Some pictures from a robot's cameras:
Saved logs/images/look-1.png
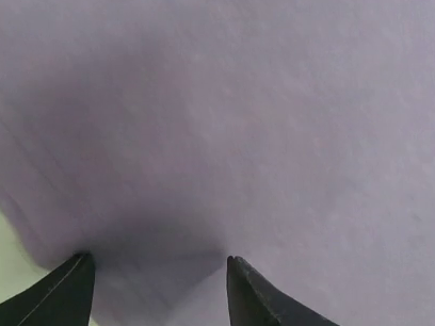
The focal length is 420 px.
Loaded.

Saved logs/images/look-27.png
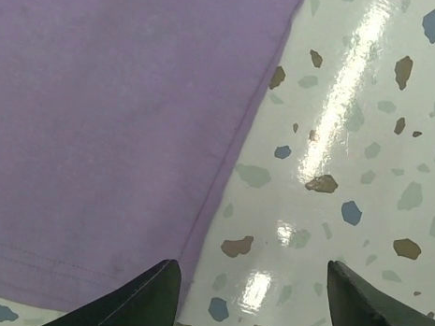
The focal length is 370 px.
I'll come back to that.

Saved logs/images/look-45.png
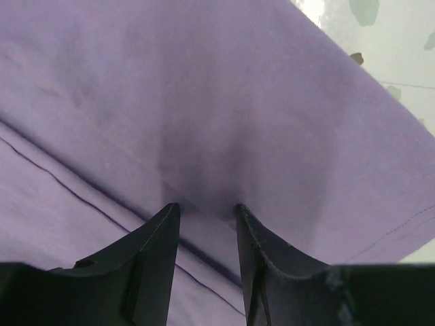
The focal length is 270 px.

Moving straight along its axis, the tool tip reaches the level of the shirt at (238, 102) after 1.2 inches.
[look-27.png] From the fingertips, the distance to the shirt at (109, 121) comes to 4.6 inches.
